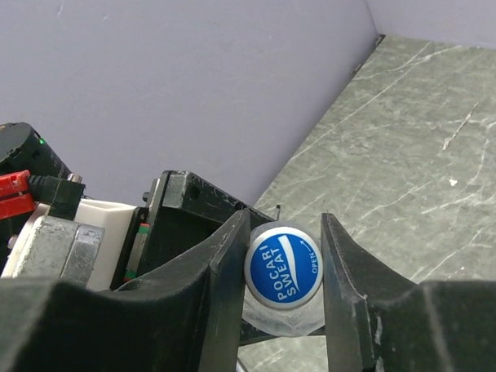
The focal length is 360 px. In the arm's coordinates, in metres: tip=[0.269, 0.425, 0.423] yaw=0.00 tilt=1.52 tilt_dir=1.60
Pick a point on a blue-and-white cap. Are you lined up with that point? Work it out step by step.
Blue-and-white cap: at (284, 255)
Where the gripper would land if lowered straight down: (466, 361)
Error right in the image ≈ 0.008 m (measured parallel to the ground, though from here the point appears left of the landing spot)
Error up in the image ≈ -0.023 m (measured parallel to the ground, though from here the point appears above the landing spot)
Image right, in the arm's axes = (cos(yaw), sin(yaw)) = (cos(0.00), sin(0.00)) = (1.000, 0.000)
Image up, in the arm's axes = (-sin(yaw), cos(yaw)) = (0.000, 1.000)
Move = error right * image right + error up * image up = 0.008 * (1.000, 0.000) + (-0.023) * (0.000, 1.000) = (0.008, -0.023) m
New position = tip + move = (0.269, 0.425) + (0.008, -0.023) = (0.277, 0.402) m
Distance to move = sqrt(0.008^2 + (-0.023)^2) = 0.024 m
Lined up (within 0.02 m)? 0.024 >= 0.02, so no
